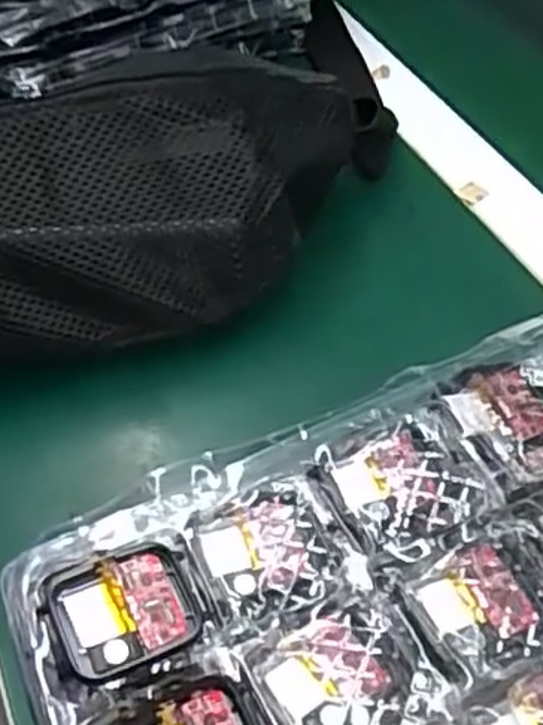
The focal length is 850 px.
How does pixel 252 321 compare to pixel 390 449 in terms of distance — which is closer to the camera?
pixel 390 449

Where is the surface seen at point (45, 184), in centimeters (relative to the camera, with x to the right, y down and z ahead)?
(-9.7, -7.6, 35.9)

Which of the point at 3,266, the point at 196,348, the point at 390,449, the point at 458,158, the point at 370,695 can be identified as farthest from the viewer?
the point at 458,158

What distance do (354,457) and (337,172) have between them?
0.600 ft

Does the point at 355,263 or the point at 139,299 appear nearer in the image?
the point at 139,299

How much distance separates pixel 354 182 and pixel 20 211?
190 millimetres

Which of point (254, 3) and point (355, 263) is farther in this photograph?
point (254, 3)

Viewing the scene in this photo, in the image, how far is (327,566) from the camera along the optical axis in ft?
0.928

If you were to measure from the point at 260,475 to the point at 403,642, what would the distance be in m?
0.076

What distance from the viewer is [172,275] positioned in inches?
14.96

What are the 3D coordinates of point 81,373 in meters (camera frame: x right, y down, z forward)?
(-0.089, 0.005, 0.392)

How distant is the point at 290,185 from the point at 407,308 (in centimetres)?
8.4

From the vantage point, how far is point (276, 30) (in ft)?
1.803

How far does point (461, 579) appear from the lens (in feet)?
0.925

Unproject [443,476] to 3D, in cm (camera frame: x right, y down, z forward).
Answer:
(6.0, 4.0, 30.0)

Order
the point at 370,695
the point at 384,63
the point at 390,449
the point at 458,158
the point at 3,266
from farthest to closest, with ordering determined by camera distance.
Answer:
the point at 384,63 > the point at 458,158 > the point at 3,266 > the point at 390,449 > the point at 370,695

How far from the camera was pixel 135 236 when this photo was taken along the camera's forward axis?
14.56 inches

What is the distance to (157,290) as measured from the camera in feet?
1.243

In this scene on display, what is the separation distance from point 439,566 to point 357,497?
0.038 m

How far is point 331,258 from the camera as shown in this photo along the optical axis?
41.1 centimetres

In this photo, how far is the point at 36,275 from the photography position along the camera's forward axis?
1.183 feet

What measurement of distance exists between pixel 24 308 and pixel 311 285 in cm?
13.3

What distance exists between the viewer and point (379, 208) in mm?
461
